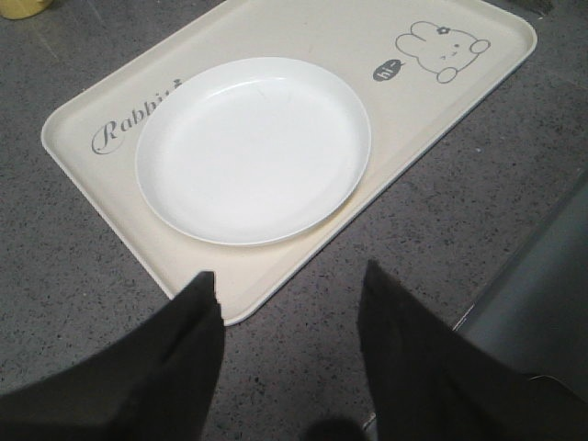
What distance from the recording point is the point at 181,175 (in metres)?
0.36

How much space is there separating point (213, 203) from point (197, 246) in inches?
1.45

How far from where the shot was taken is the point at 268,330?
0.956 feet

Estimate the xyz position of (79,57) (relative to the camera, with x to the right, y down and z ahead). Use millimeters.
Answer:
(-220, -146, 465)

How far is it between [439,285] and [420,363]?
22.5 cm

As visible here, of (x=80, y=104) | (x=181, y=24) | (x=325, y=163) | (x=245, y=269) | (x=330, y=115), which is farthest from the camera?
(x=181, y=24)

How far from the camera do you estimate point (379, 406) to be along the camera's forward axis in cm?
10.4

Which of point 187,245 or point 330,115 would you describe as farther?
point 330,115

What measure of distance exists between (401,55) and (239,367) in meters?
0.30

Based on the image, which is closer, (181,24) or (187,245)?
(187,245)

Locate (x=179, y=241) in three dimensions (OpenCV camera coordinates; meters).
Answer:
(-0.085, 0.030, 0.333)

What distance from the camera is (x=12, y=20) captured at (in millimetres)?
516

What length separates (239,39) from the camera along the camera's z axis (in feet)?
1.48

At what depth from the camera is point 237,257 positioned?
12.61 inches

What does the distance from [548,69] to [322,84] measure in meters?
0.19

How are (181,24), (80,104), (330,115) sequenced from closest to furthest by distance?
1. (330,115)
2. (80,104)
3. (181,24)

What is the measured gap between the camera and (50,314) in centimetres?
31.5

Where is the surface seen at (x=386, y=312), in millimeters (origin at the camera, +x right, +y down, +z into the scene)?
(20, 25, 101)

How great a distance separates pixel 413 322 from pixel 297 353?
0.21 m

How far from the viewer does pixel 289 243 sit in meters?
0.32

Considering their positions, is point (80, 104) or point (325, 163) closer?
point (325, 163)

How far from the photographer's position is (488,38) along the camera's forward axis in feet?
1.34

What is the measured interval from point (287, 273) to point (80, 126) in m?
0.24
